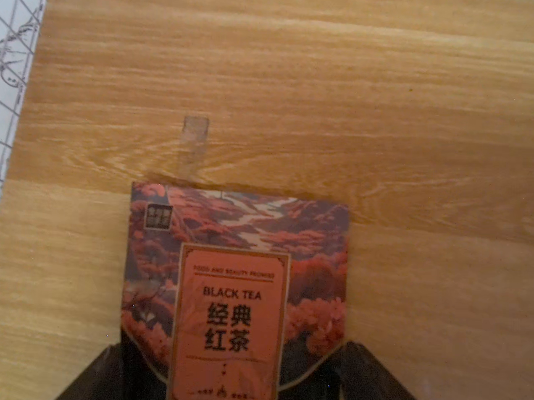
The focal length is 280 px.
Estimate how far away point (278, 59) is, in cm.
11.4
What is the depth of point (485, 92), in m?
0.111
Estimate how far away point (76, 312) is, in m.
0.100
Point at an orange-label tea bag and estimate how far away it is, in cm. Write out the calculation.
Location: (232, 283)
Edge pixels: (173, 324), (282, 335)
Apparent size = √((282 − 173)² + (335 − 324)²) = 110 px
Actual size ≈ 3.7 cm
Depth = focal length × actual size / apparent size = 280 × 3.7 / 110 = 9.4 cm
